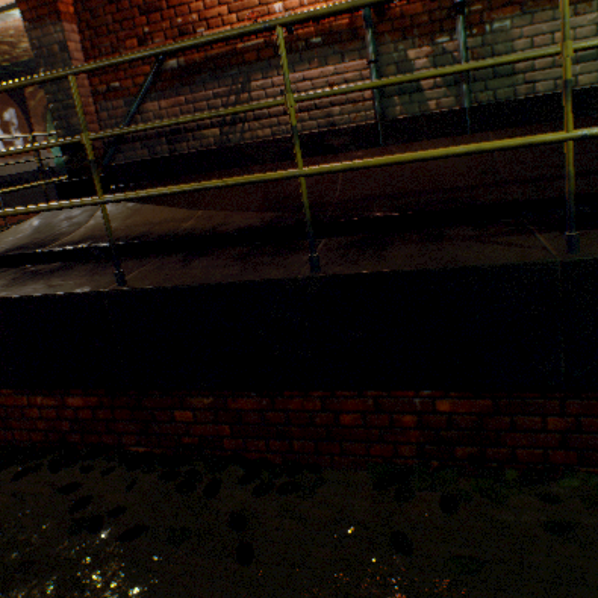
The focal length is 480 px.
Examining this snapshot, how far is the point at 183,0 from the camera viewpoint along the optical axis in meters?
4.32

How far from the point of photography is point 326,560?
344 centimetres

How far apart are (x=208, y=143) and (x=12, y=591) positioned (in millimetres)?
4421

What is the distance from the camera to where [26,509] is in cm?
401

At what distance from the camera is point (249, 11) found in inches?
167

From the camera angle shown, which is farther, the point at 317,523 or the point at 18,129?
the point at 18,129

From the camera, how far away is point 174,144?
490 cm

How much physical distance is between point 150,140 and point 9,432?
303 cm

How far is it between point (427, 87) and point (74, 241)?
11.2ft

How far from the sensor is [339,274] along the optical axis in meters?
2.58

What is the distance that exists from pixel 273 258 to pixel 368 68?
7.55ft

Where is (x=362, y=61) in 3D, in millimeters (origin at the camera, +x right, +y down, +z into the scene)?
(578, -2188, 4204)

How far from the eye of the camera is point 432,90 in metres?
4.18

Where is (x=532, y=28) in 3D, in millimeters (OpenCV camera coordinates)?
(1921, -2256, 3839)

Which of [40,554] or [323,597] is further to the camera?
[40,554]

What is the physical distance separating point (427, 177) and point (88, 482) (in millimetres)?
3479

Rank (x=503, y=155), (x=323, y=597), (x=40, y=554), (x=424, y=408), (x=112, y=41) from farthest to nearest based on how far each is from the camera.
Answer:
(x=112, y=41)
(x=40, y=554)
(x=503, y=155)
(x=323, y=597)
(x=424, y=408)

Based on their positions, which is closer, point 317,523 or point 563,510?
point 563,510

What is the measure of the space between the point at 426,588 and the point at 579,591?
0.84m

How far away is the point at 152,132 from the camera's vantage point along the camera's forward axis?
4.90 metres

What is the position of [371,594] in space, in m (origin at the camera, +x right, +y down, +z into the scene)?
(0.46, 1.87, 3.45)

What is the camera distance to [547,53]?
205 centimetres

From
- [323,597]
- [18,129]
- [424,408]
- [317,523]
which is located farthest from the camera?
[18,129]
